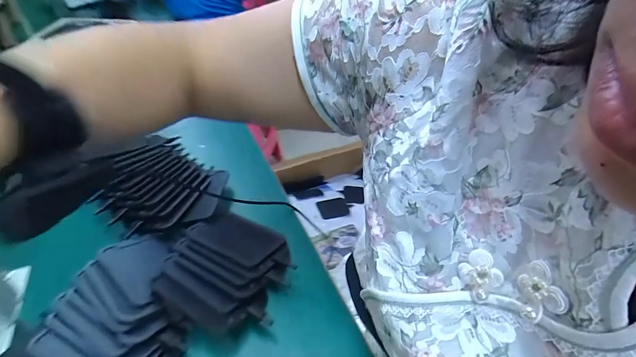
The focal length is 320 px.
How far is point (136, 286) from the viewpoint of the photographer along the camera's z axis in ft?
1.018

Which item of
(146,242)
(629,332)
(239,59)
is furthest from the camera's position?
(146,242)

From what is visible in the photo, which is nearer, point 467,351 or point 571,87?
point 571,87

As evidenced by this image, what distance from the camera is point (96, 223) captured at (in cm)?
38.8

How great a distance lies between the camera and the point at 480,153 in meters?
0.170

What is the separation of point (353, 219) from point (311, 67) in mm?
842

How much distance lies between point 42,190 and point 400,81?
0.217 m

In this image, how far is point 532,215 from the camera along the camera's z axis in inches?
6.23

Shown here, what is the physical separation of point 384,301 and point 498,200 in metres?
0.087

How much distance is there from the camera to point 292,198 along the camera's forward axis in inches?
41.05

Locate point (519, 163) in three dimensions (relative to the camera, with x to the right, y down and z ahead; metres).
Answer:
(0.097, -0.007, 0.153)

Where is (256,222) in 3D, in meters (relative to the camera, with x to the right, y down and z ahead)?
(-0.081, 0.058, 0.415)

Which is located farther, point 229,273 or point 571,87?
point 229,273

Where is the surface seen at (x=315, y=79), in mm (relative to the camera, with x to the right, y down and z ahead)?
(-2, -66, 212)

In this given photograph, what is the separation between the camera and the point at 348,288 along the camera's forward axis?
40.4 centimetres

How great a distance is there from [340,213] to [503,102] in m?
0.889

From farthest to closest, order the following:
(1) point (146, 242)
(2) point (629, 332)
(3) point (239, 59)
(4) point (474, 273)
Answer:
(1) point (146, 242)
(3) point (239, 59)
(4) point (474, 273)
(2) point (629, 332)

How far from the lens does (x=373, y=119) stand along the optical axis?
19.6 cm

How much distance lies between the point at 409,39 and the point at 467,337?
17.1 centimetres

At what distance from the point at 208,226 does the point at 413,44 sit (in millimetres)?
309

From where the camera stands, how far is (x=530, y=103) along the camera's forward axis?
0.146 metres

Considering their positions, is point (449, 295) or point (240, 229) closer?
point (449, 295)

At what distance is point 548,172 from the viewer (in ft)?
0.491
